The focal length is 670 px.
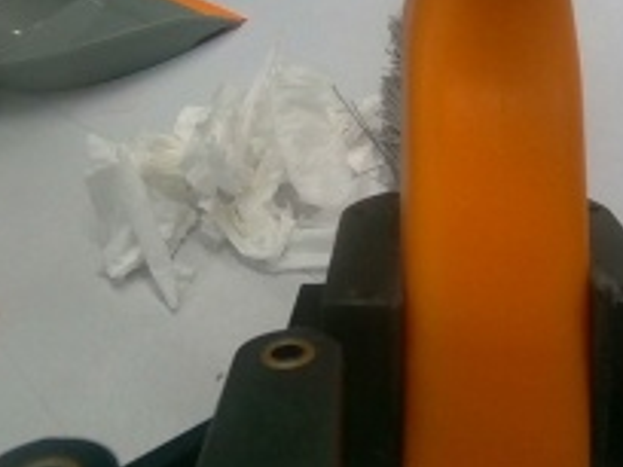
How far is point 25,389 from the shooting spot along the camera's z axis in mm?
249

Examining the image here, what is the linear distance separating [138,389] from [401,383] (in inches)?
6.84

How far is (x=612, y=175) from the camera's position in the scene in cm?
23.9

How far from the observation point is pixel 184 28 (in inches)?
15.76

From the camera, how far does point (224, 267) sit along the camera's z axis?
0.871 feet

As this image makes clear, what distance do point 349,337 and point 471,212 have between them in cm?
2.0

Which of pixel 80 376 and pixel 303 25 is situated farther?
pixel 303 25

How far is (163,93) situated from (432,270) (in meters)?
0.33

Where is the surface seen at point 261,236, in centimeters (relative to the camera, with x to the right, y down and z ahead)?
(-1.9, 0.1, 27.0)

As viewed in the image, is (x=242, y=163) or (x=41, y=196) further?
(x=41, y=196)

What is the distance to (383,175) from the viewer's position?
276 millimetres

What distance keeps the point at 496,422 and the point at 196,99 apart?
12.54 inches

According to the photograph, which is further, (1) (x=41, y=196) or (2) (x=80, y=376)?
(1) (x=41, y=196)

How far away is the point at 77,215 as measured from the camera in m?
0.32

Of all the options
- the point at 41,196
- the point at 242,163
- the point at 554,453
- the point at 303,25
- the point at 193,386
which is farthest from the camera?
the point at 303,25

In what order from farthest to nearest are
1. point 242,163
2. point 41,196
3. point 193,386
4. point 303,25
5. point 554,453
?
point 303,25, point 41,196, point 242,163, point 193,386, point 554,453

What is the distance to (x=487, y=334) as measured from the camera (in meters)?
0.07

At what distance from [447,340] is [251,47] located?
1.126 ft

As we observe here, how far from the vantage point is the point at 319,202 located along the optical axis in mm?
273

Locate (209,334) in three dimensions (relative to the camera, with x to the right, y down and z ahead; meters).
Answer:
(-0.035, 0.035, 0.243)

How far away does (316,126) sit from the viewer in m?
0.28

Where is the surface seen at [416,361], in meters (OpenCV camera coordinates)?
(0.012, 0.015, 0.076)
